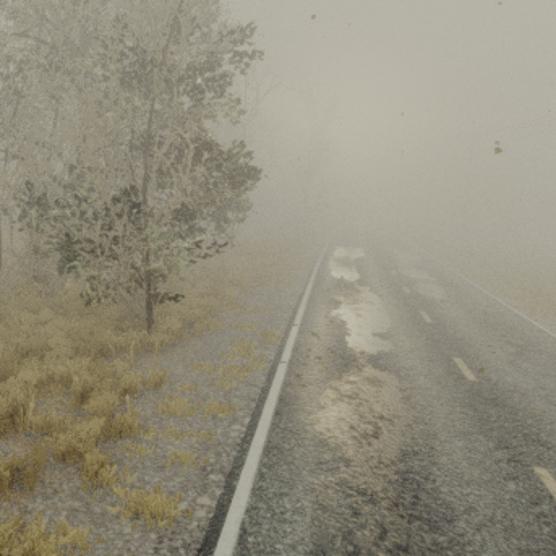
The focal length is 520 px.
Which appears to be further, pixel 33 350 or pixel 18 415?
pixel 33 350

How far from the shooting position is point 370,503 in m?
6.59

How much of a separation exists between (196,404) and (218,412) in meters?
0.36

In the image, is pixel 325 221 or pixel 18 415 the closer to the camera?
pixel 18 415

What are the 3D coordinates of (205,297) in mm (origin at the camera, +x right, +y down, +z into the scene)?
(-2297, 539, 15876)

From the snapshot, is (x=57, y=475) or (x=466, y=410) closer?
(x=57, y=475)

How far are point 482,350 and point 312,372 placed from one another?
5.23 meters

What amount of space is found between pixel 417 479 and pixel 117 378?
16.6 ft

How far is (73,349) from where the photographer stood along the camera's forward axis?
34.6 feet

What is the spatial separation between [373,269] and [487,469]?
19.7 m

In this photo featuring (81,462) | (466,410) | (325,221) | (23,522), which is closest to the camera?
(23,522)

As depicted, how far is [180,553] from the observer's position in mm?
5468

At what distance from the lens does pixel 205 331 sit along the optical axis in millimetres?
13316

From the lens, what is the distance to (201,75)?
39.8 ft

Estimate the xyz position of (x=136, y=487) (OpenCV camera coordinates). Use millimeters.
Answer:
(-1727, 2449, 6416)

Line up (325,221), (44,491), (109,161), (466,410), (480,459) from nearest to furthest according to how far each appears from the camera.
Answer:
1. (44,491)
2. (480,459)
3. (466,410)
4. (109,161)
5. (325,221)

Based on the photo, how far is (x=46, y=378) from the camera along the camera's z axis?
8.89 metres

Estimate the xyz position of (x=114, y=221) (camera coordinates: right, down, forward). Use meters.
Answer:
(-3.69, -1.27, 11.13)

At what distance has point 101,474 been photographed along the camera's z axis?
6.51m

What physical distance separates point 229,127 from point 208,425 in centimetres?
2146

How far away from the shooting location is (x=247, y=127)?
28.2 m
